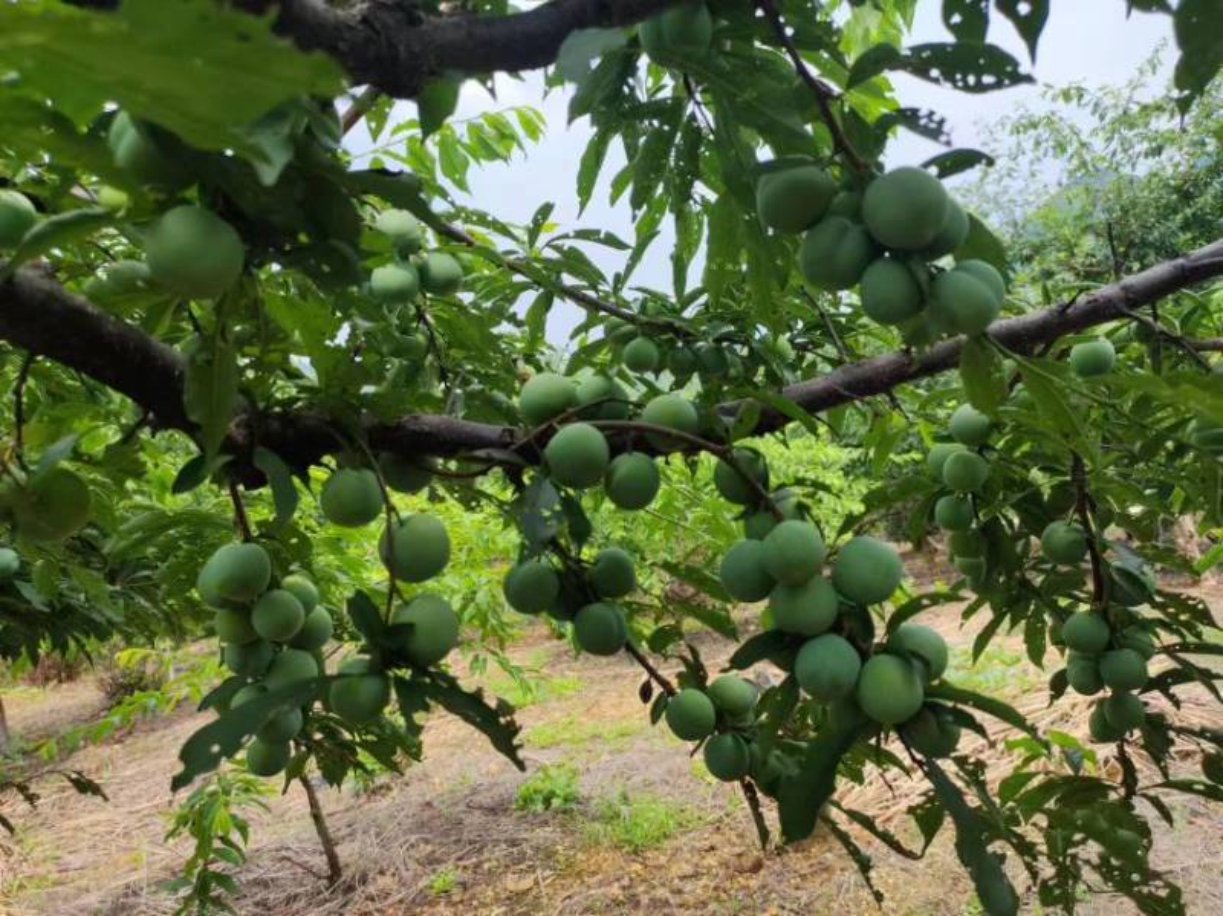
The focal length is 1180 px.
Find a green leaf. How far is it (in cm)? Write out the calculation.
Position in the image: (236, 730)
Endpoints: (170, 780), (323, 678)
Size in pixels = √((323 − 170)² + (780 − 678)²) = 184 px
Physical size ≈ 8.7 cm
Depth = focal length × physical size / size in pixels = 1180 × 8.7 / 184 = 55.8 cm
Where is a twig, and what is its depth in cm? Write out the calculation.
Position in the image: (1087, 528)
Endpoints: (1075, 453), (1102, 609)
Size in pixels = √((1102 − 1075)² + (609 − 453)²) = 158 px
Physical size ≈ 12.1 cm
Depth = focal length × physical size / size in pixels = 1180 × 12.1 / 158 = 90.4 cm
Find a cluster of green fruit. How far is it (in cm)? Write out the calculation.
Position in the image: (885, 245)
Endpoints: (763, 175), (999, 312)
Size in pixels = √((999 − 763)² + (312 − 175)²) = 273 px
Physical size ≈ 13.0 cm
Depth = focal length × physical size / size in pixels = 1180 × 13.0 / 273 = 56.2 cm
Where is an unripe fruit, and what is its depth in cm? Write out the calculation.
Position in the image: (194, 253)
Endpoints: (149, 231), (239, 274)
Size in pixels = √((239 − 149)² + (274 − 231)²) = 100 px
Physical size ≈ 4.0 cm
Depth = focal length × physical size / size in pixels = 1180 × 4.0 / 100 = 47.2 cm
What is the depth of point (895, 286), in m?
0.561
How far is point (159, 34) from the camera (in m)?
0.364
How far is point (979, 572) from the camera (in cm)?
98.7
